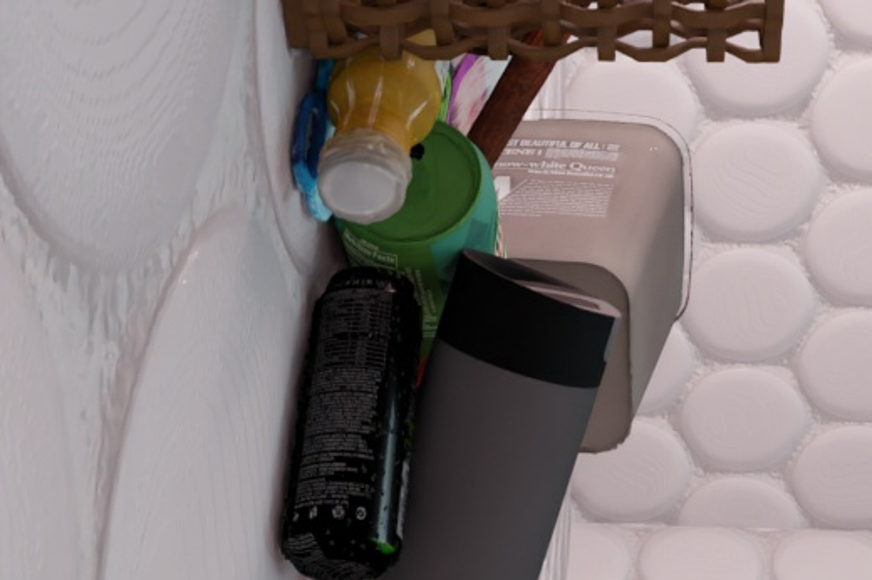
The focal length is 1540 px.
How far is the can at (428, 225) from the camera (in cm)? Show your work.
Edge pixels: (352, 264), (475, 144)
Physical span: about 9.0 cm
Apparent span = sqrt((475 - 352)^2 + (264 - 144)^2) = 172 px
Depth = focal length * physical span / apparent span = 1540 * 9.0 / 172 = 80.6 cm
